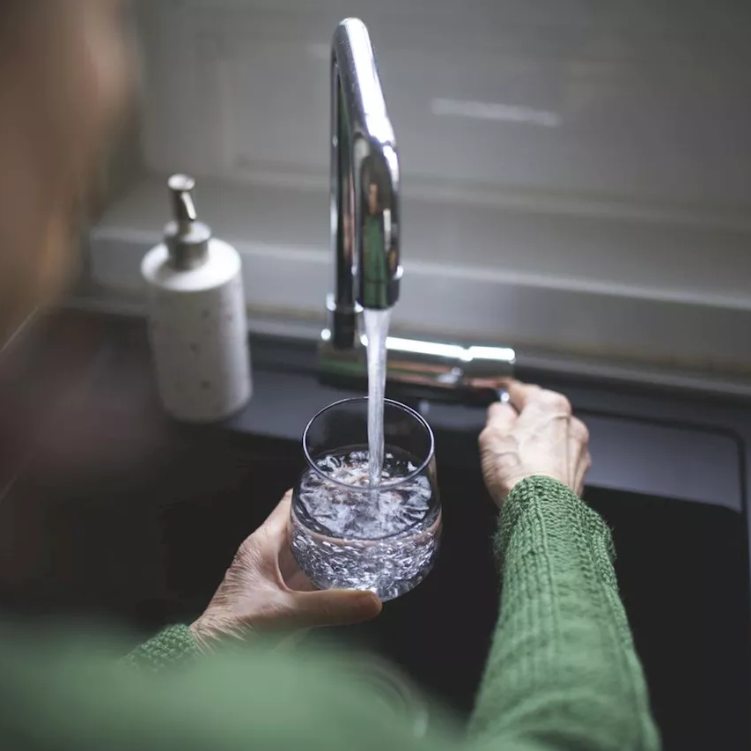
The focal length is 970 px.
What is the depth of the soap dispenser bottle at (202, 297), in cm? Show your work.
Endpoints: (180, 173), (204, 422)
True span ≈ 23.0 cm
Span in the image = √((204 − 180)² + (422 − 173)²) = 250 px
Depth = focal length × true span / span in the image = 970 × 23.0 / 250 = 89.2 cm
